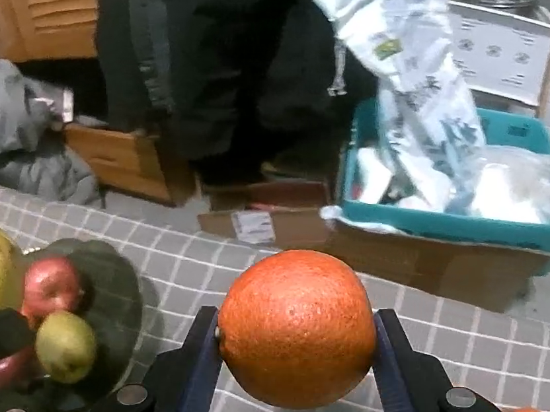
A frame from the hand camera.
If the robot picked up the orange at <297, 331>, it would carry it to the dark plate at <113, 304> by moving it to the left in the frame.
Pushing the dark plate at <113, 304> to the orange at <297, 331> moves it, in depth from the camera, closer
